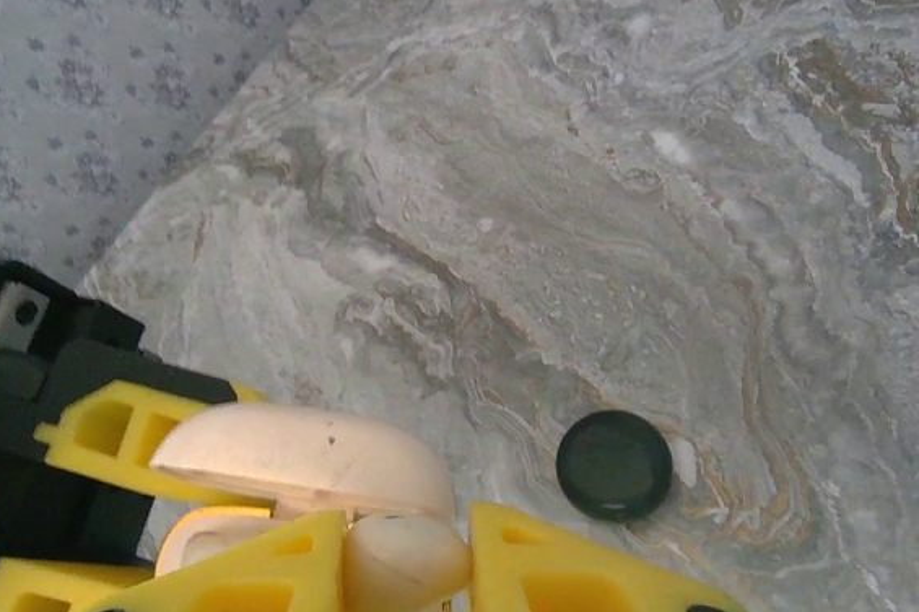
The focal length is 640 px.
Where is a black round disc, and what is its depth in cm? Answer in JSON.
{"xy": [614, 458], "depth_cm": 27.3}
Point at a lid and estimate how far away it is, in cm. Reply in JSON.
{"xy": [303, 458], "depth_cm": 10.2}
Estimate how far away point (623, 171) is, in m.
0.37
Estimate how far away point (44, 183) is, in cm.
59.3
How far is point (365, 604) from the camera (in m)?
0.08
